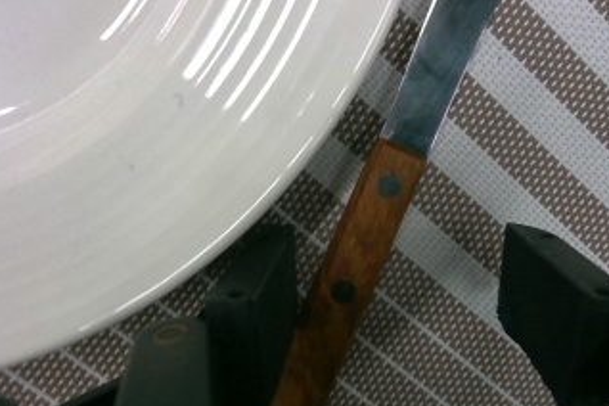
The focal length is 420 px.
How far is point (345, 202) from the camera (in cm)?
11.0
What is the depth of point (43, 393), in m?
0.114
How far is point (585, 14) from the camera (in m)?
0.108
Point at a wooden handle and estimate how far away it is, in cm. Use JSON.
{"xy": [339, 297], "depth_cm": 9.2}
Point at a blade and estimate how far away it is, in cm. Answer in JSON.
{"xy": [420, 127], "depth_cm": 10.6}
